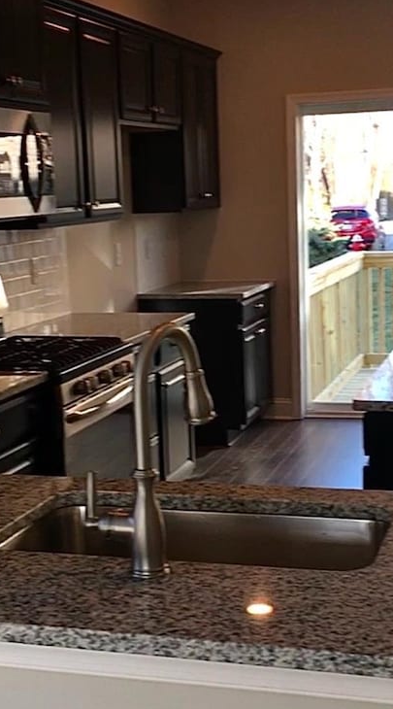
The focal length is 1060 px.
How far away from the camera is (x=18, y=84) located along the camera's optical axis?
3900 millimetres

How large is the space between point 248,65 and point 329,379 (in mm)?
2043

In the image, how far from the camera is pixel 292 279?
22.0ft

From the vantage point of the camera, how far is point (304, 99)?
655cm

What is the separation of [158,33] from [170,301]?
4.81 feet

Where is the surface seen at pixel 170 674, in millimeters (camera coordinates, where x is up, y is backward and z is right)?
(-403, -1322, -33)

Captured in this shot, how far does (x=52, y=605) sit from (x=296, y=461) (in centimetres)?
445

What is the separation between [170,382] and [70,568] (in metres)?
3.42

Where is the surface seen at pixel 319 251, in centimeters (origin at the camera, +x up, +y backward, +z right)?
(66, -686, 79)

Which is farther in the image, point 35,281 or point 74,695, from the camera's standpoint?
point 35,281

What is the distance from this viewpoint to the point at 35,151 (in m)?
4.05

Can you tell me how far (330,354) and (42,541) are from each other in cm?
529

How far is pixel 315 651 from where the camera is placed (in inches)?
48.5

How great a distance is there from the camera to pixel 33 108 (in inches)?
159

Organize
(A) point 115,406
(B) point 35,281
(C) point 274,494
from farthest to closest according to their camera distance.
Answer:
(B) point 35,281
(A) point 115,406
(C) point 274,494

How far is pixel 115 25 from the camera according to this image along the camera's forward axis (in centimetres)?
511

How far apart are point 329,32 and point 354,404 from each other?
13.8 ft

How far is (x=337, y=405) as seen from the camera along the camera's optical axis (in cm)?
686

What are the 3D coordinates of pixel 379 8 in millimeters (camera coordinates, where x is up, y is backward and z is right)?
(2026, -6326, 1075)

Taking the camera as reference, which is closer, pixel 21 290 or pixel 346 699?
pixel 346 699

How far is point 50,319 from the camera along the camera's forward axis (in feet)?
16.7

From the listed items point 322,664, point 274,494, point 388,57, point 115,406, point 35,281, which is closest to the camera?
point 322,664

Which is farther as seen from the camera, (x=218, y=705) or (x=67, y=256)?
(x=67, y=256)
